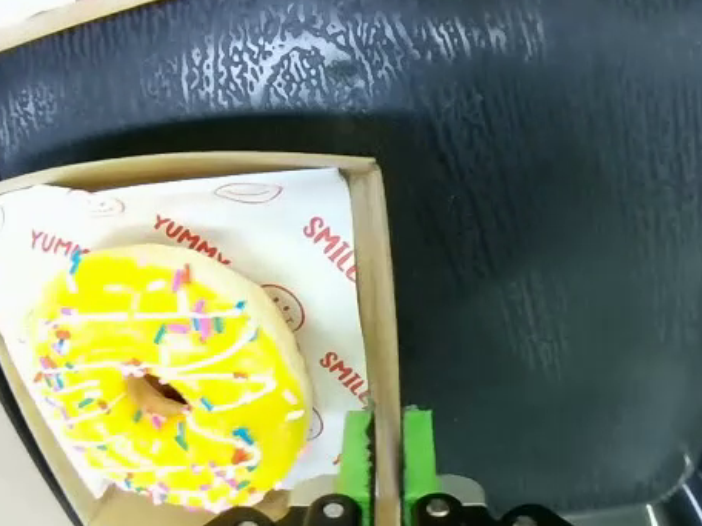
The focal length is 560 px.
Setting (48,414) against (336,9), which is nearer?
(336,9)

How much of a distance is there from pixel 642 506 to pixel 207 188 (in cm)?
20.9

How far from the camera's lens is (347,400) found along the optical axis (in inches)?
6.07

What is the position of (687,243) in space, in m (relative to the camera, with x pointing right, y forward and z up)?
(0.102, 0.149, 0.007)

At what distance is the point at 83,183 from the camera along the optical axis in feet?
0.45

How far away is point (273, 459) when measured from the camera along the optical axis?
0.15m

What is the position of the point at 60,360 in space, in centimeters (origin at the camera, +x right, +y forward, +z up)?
(-8.4, 14.5, -2.7)

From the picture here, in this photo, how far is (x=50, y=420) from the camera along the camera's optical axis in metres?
0.17

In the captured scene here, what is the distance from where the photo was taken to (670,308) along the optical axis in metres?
0.16

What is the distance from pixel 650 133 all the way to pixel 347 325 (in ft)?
0.33

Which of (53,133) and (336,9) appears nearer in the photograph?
(336,9)

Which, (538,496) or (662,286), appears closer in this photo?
(662,286)

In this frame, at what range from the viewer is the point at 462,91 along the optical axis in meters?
0.14

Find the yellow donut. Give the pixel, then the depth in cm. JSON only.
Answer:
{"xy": [167, 374], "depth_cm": 14.0}

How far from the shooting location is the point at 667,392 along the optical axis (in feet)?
0.57

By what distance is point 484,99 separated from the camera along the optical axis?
0.14 m

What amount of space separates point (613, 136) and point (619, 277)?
44 millimetres

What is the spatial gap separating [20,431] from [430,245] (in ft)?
0.55
